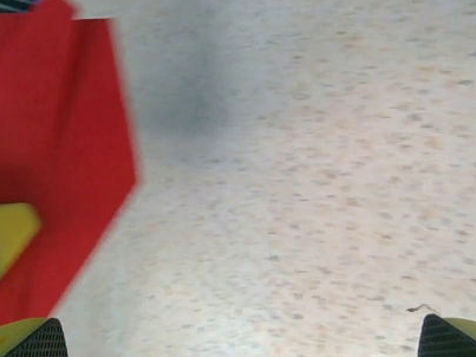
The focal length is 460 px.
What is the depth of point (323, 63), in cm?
27.7
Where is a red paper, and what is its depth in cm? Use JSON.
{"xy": [71, 168], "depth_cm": 25.1}
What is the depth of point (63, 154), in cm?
24.8
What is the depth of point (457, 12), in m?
0.217
